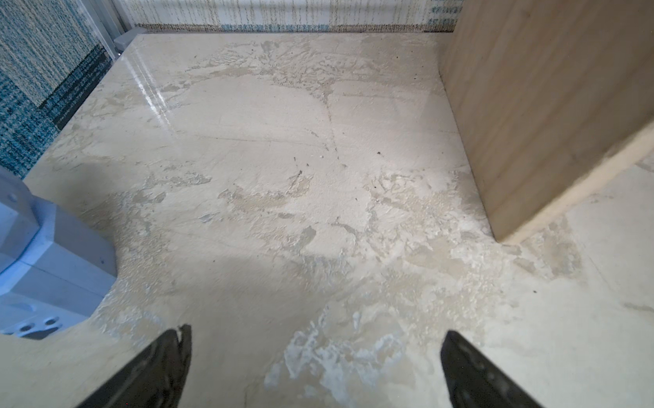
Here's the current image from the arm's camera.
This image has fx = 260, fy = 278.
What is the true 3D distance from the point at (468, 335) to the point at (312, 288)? 9.2 cm
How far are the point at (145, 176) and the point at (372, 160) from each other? 18.8 cm
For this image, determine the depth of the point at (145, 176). 20.7 cm
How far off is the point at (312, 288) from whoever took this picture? 16.6 cm
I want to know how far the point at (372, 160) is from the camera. 22.3 cm
